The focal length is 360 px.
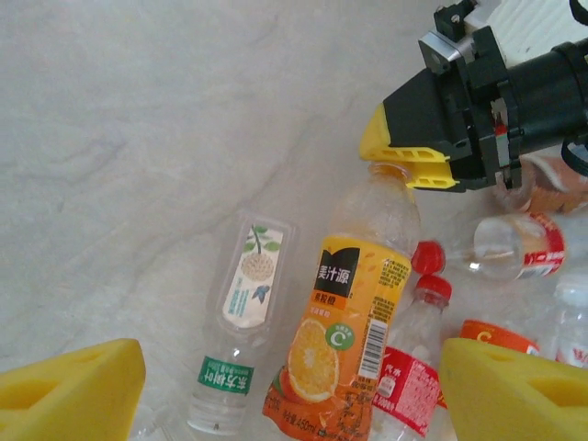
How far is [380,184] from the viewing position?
0.815 ft

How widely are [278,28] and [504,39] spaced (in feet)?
0.837

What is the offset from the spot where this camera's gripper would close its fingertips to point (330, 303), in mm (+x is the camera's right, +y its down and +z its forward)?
(24, 15, 127)

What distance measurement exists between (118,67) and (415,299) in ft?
1.266

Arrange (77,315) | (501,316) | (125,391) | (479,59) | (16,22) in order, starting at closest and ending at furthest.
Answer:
(125,391), (479,59), (77,315), (501,316), (16,22)

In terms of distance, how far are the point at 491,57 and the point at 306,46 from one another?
0.270 m

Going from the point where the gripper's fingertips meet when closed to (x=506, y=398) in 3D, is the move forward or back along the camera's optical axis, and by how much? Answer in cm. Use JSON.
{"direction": "back", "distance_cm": 2.7}

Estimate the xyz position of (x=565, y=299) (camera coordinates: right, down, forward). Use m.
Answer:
(0.266, 0.075, 0.343)

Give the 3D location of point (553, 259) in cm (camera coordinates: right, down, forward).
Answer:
(23.3, 3.3, 31.4)

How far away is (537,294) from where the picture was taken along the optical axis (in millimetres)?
360

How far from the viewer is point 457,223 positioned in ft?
1.233

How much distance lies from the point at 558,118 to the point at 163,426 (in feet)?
1.122

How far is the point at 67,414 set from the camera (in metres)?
0.063

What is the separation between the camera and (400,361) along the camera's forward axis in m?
0.268

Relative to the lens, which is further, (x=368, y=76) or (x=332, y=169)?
(x=368, y=76)

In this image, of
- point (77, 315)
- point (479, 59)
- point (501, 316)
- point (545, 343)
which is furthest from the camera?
point (501, 316)

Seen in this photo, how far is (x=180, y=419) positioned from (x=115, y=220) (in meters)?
0.178

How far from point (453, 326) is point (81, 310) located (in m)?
0.331

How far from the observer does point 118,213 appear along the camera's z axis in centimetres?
33.0

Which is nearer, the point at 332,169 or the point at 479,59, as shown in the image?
the point at 479,59

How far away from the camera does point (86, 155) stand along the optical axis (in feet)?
1.129

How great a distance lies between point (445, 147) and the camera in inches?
8.82

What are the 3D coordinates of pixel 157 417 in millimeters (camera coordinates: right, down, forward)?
(-103, 153, 280)

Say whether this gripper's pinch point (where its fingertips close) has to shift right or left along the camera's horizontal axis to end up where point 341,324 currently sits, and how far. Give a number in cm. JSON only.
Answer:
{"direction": "right", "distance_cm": 3.0}

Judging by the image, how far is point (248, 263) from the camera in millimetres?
272

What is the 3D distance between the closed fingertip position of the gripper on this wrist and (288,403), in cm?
13.6

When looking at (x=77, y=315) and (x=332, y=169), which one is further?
(x=332, y=169)
